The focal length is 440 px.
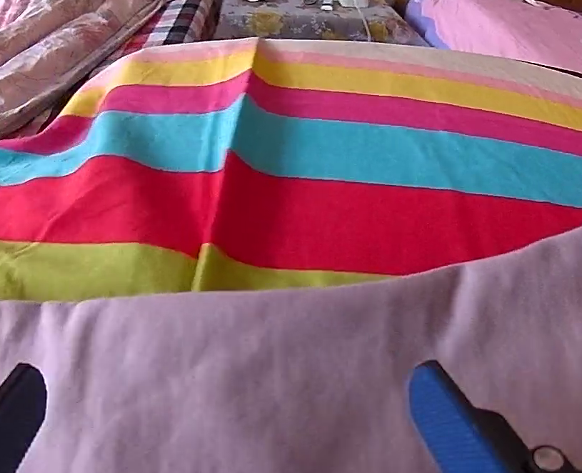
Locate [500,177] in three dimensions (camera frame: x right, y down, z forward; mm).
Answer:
(140, -39, 267)

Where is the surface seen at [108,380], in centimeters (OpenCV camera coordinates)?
(-6.5, 5.2, 14.3)

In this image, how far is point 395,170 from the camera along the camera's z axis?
262mm

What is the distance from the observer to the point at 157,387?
5.66 inches

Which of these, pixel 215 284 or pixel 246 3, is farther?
pixel 246 3

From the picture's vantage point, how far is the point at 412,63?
1.211 ft

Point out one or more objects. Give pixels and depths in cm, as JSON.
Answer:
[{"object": "pants", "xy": [231, 417], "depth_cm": 13.9}, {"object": "bedside stand", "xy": [302, 11], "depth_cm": 104.9}, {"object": "striped blanket", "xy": [338, 173], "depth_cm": 25.7}]

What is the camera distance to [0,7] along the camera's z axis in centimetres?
82.7

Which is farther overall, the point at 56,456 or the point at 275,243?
the point at 275,243

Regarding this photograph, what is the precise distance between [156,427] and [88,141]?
8.30 inches

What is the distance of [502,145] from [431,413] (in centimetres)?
25.3

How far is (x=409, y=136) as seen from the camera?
0.29 metres

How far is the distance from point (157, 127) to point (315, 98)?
116 millimetres

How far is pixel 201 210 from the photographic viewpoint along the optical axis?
225mm

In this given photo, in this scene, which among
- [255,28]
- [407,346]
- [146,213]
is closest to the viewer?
[407,346]

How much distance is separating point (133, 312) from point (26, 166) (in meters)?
0.20

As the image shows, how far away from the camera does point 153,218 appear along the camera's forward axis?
21.3cm

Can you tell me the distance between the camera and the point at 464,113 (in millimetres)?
315
